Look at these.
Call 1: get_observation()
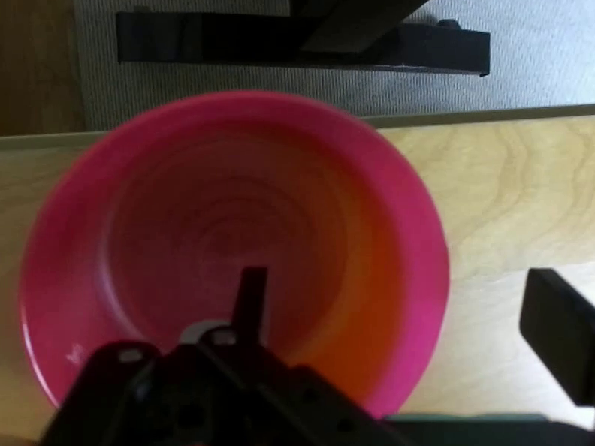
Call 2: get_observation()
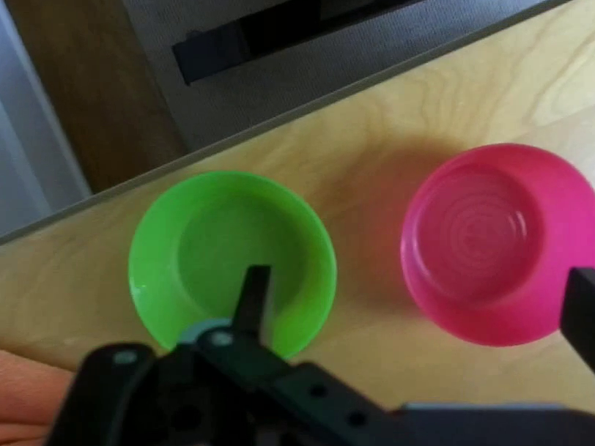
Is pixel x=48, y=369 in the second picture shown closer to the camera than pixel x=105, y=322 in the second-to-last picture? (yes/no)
no
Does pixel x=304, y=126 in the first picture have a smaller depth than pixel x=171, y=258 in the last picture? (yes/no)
yes
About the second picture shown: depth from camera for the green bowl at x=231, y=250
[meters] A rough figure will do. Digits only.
0.35
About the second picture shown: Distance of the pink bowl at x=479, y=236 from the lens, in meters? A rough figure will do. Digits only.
0.34
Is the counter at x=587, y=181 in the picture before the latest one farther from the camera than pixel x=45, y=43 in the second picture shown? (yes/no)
no
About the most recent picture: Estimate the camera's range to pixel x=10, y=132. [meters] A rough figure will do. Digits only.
0.96
